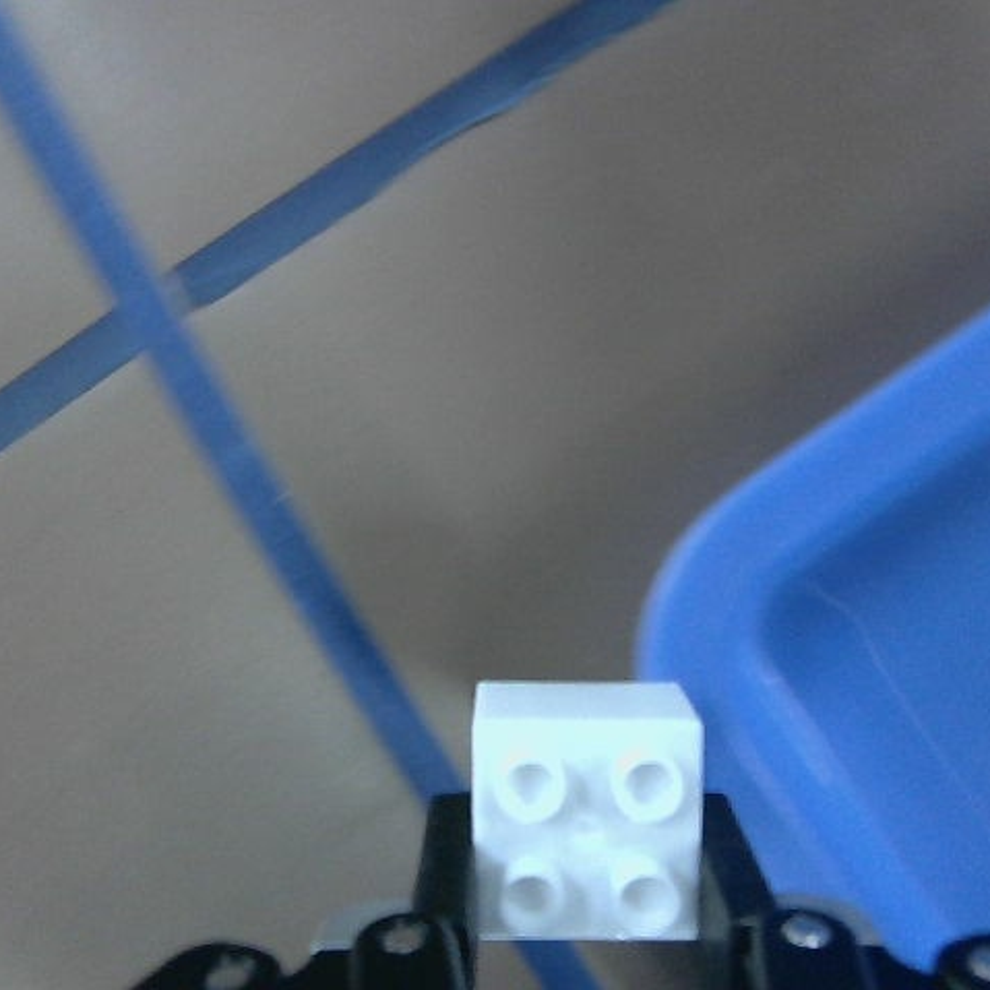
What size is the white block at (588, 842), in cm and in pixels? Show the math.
Real size: about 3.6 cm
Edges: (588, 685), (588, 939)
Size in pixels = 939 - 685 = 254 px
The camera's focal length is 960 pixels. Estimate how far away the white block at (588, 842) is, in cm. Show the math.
Depth = focal length * real size / size in pixels = 960 * 3.6 / 254 = 13.6 cm
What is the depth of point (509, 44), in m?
0.189
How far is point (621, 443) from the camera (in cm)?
19.2
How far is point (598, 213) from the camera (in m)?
0.190
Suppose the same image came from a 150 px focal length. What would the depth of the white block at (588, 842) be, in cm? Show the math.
Depth = focal length * real size / size in pixels = 150 * 3.6 / 254 = 2.1 cm
